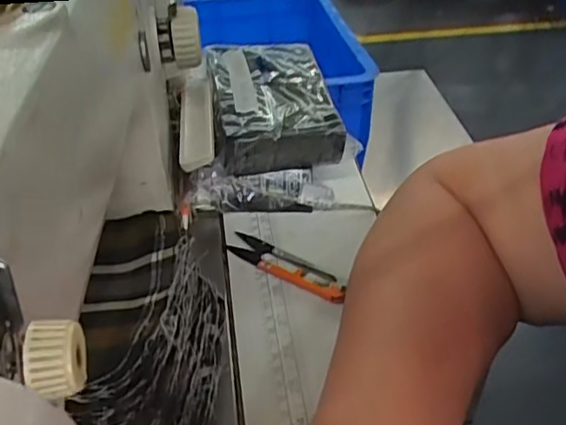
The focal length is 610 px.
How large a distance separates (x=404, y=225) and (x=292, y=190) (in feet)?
0.426

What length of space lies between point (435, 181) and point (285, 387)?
0.528 ft

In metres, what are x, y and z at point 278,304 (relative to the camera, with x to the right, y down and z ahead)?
(-0.003, 0.061, 0.405)

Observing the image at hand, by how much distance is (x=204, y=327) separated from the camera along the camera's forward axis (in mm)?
344

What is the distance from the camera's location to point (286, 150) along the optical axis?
0.456 metres

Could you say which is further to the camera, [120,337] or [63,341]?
[120,337]

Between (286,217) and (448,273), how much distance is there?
168 mm

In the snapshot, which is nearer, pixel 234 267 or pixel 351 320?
pixel 351 320

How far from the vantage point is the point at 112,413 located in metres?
0.276

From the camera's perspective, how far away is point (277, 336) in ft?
1.263

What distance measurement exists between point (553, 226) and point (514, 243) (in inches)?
1.18

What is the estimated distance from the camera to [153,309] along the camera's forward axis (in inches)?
12.17

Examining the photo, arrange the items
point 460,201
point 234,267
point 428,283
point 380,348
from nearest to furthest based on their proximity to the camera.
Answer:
point 380,348 → point 428,283 → point 460,201 → point 234,267

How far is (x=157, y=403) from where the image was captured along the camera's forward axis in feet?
0.934

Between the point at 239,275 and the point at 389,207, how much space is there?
0.380 feet

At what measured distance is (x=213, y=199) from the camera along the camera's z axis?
47.1cm

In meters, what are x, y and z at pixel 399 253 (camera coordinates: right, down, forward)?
(0.067, 0.024, 0.350)

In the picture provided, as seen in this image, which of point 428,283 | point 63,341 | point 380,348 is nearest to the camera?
point 63,341

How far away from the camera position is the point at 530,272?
345 millimetres

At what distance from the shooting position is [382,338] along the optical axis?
0.994 feet

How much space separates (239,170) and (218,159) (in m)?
0.024

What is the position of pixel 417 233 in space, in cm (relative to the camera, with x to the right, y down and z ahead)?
(7.9, 1.3, 36.0)
